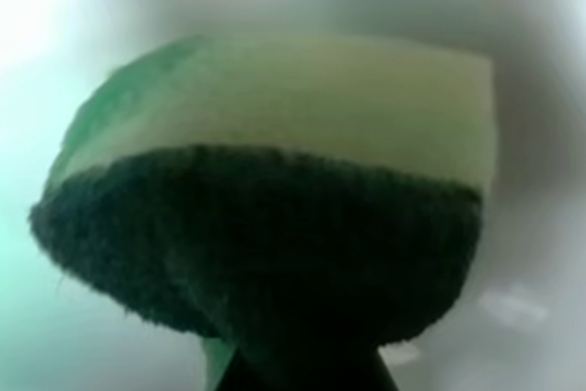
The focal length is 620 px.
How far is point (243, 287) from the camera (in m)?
0.080
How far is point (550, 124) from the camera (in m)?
0.127
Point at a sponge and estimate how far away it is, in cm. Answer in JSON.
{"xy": [260, 205], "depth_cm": 7.8}
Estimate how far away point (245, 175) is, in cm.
7.7
